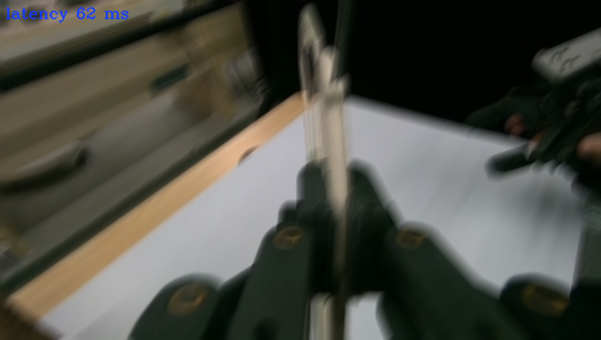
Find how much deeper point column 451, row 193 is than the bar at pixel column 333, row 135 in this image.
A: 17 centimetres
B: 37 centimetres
B
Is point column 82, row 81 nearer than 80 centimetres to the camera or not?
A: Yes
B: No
B
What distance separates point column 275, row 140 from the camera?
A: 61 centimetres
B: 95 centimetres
A
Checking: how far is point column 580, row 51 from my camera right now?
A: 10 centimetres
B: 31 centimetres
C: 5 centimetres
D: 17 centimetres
B
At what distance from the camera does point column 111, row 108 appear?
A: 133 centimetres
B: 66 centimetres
A
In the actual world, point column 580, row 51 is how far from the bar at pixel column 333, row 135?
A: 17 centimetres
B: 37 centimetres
B
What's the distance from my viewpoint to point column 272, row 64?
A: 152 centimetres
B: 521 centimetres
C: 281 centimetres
A
